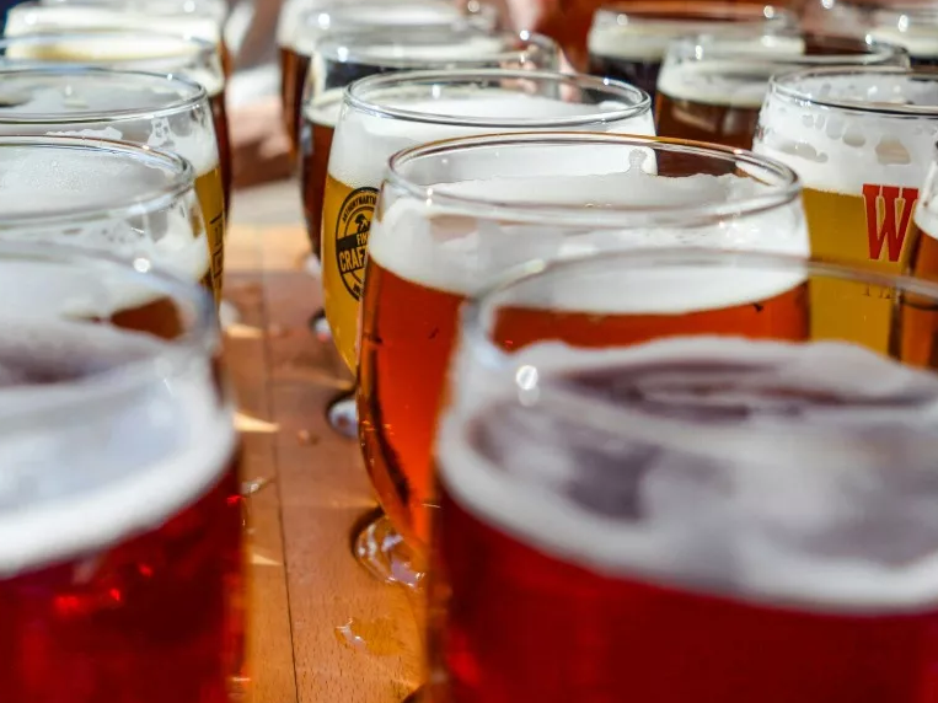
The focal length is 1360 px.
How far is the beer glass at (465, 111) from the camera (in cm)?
32.8
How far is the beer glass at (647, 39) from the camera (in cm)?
49.6
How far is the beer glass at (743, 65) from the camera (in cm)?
42.1
